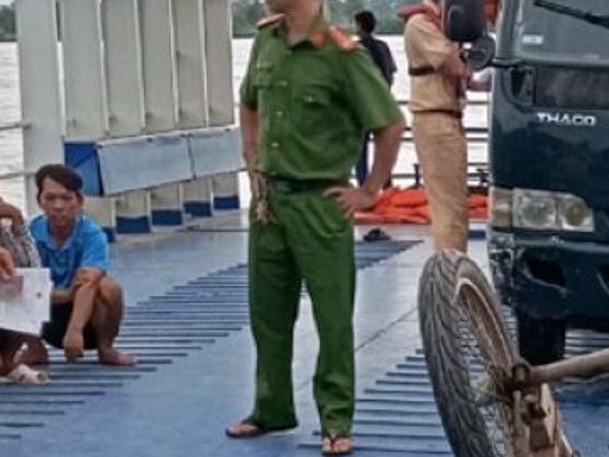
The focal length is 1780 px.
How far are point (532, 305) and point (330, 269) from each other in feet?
4.44

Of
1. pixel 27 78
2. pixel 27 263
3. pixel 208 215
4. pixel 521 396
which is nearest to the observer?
pixel 521 396

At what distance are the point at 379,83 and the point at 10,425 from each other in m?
2.39

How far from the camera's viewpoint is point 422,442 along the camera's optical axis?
23.6 ft

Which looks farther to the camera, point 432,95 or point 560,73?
point 432,95

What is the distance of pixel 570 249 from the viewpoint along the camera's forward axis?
759cm

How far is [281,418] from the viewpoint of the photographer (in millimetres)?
7267

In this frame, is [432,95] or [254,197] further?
[432,95]

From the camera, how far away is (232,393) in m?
8.15

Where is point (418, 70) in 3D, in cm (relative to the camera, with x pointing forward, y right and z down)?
(971, 62, -86)

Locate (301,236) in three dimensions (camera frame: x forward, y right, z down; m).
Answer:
(6.74, -0.01, 0.03)

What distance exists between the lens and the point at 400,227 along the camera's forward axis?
1404cm

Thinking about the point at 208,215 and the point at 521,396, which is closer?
the point at 521,396

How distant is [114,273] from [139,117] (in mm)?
2157

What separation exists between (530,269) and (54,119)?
18.1 feet

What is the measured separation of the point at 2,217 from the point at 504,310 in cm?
254

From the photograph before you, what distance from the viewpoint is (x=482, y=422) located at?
4422 millimetres

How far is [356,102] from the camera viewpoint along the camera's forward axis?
663 cm

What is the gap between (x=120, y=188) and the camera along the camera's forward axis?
12732 mm

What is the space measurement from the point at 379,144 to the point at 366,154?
939cm

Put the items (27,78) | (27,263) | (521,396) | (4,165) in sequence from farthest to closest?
(4,165) > (27,78) > (27,263) > (521,396)

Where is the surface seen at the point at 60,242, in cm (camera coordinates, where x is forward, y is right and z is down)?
(881, -115, 7)

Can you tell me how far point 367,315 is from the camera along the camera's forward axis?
10.2 metres
